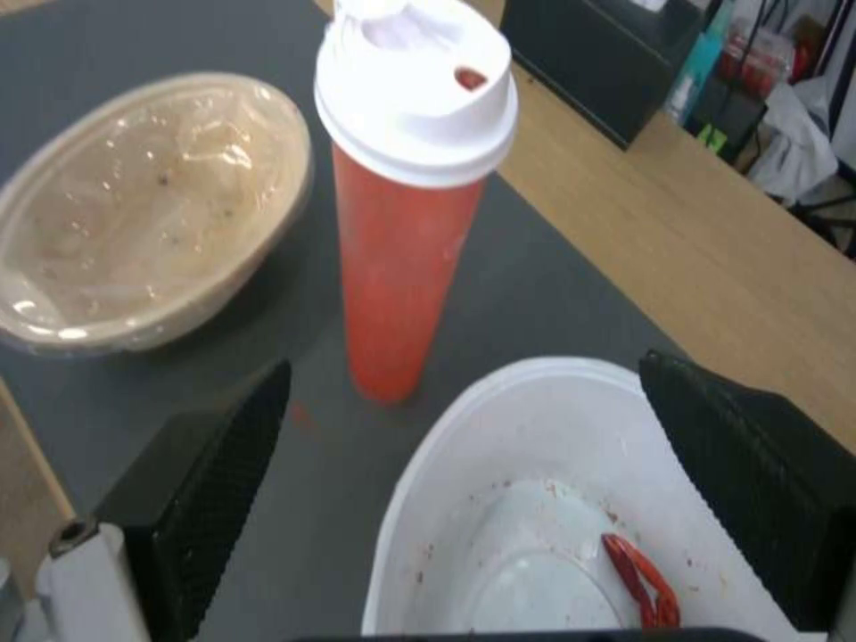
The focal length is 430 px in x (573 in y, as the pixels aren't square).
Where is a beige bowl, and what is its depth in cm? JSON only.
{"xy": [133, 214], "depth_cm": 31.7}
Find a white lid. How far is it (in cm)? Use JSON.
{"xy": [419, 102], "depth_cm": 16.4}
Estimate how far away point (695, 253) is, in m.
0.456
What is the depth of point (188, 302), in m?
0.252
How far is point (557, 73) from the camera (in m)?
0.523
